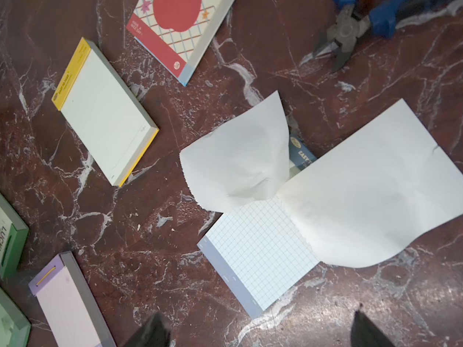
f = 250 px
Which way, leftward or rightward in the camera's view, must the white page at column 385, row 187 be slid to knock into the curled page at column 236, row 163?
Leftward
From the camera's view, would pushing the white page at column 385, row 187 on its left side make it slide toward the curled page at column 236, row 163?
No
